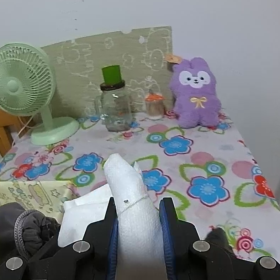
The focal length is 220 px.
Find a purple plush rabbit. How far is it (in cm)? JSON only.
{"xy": [197, 94], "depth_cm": 58.7}
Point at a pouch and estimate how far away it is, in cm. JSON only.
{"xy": [24, 226], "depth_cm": 12.8}
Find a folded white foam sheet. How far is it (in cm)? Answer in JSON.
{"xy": [134, 226], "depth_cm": 9.5}
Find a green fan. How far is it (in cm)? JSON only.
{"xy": [21, 83], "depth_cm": 49.4}
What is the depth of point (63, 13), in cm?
59.3
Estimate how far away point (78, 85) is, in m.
0.729
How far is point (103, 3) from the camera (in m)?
0.574
